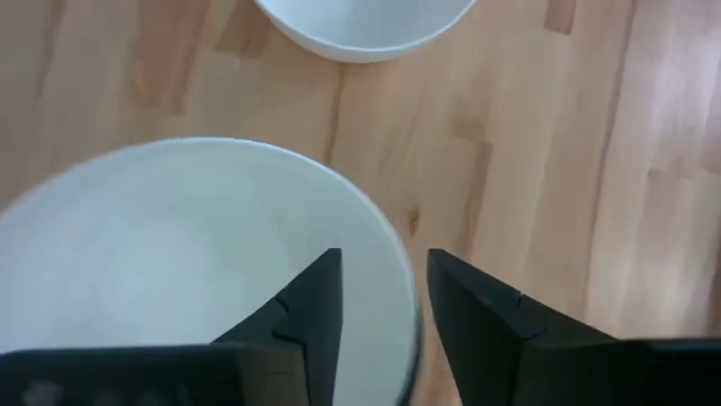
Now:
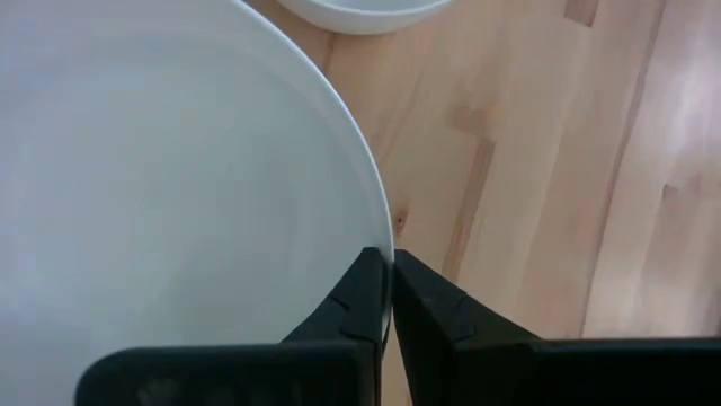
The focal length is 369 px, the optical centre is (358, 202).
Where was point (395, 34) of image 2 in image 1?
[397, 58]
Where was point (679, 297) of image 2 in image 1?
[671, 268]
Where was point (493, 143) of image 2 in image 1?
[491, 146]
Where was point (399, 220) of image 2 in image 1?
[413, 220]
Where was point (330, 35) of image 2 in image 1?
[341, 66]
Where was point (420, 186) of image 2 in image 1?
[430, 189]
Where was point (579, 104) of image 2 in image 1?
[565, 104]
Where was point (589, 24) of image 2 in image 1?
[568, 32]
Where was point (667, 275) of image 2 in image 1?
[658, 250]
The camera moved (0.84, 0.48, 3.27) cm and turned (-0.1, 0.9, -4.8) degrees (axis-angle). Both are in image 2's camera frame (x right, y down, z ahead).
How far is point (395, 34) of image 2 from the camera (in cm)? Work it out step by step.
In image 1: (397, 58)
Lens distortion: small
Without the rotation = (397, 58) rotated by (0.1, -0.9, 4.8) degrees = (403, 61)
Shift in y = 61 - 34 = 27 px
Pixels from centre = 61 - 202 = -141 px
Depth = (focal length · move down - pixels from centre · move ahead) / shift = (369 · 0.48 - (-141) · 3.27) / 27 = (177.12 - (-461.07)) / 27 = 638.19 / 27 = 23.6 cm
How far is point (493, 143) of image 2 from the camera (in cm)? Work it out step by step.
In image 1: (491, 146)
Lens distortion: small
Without the rotation = (491, 146) rotated by (0.1, -0.9, 4.8) degrees = (489, 157)
Shift in y = 157 - 143 = 14 px
Pixels from centre = 157 - 202 = -45 px
Depth = (focal length · move down - pixels from centre · move ahead) / shift = (369 · 0.48 - (-45) · 3.27) / 14 = (177.12 - (-147.15)) / 14 = 324.27 / 14 = 23.2 cm
